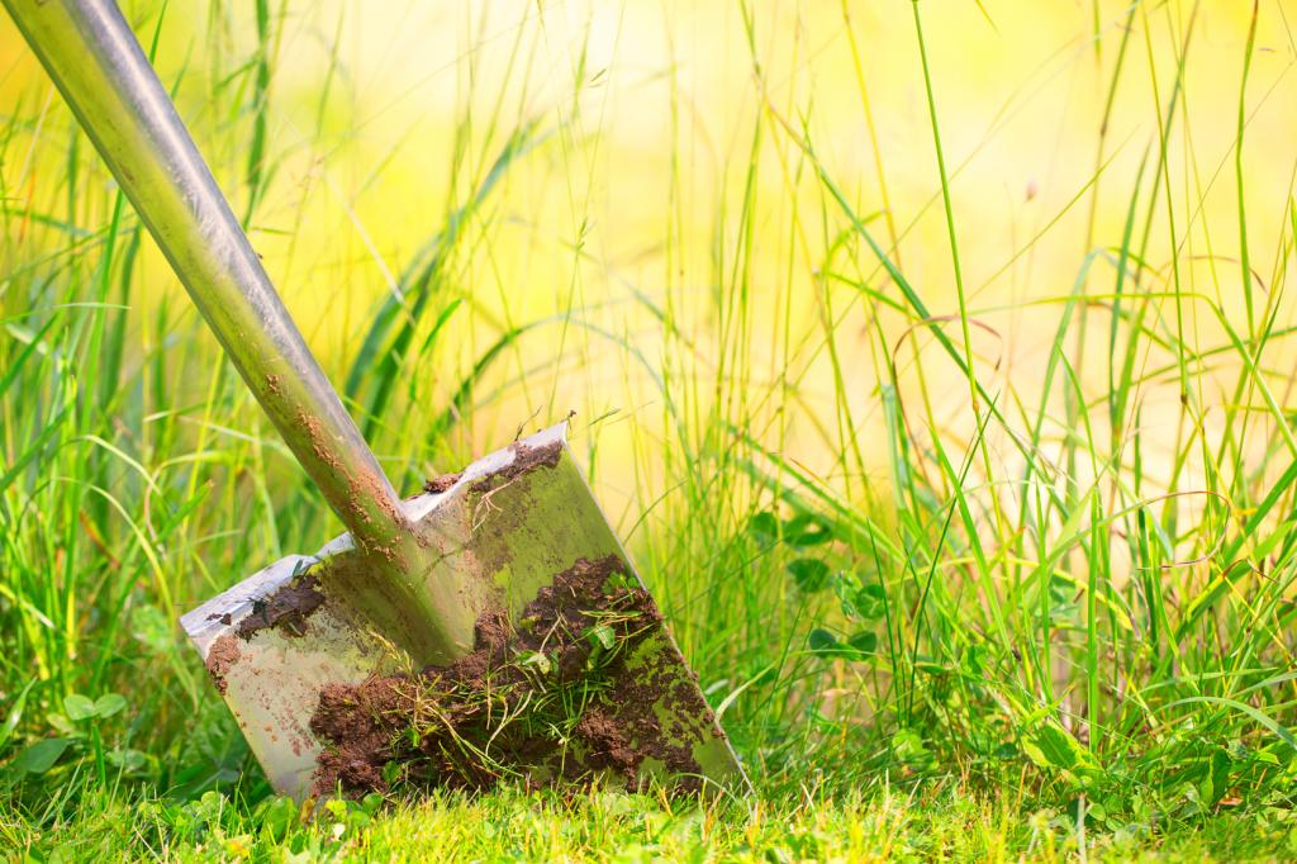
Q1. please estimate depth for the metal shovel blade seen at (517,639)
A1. I'd say 719 millimeters.

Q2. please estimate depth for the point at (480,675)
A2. I'd say 714 millimeters.

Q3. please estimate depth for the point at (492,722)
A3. I'd say 712 millimeters.

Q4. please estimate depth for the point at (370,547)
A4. I'd say 712 millimeters.

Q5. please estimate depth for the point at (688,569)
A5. I'd say 806 millimeters.

